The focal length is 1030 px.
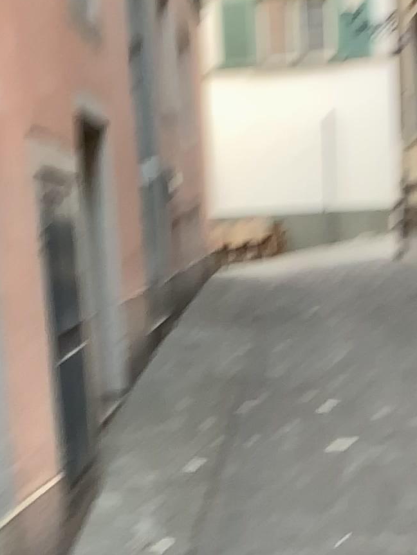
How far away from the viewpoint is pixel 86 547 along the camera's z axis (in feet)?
12.2

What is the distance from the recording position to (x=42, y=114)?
3.82 m

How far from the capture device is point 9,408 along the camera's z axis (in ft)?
10.2

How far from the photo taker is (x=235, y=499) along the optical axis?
430 cm

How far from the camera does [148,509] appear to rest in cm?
418
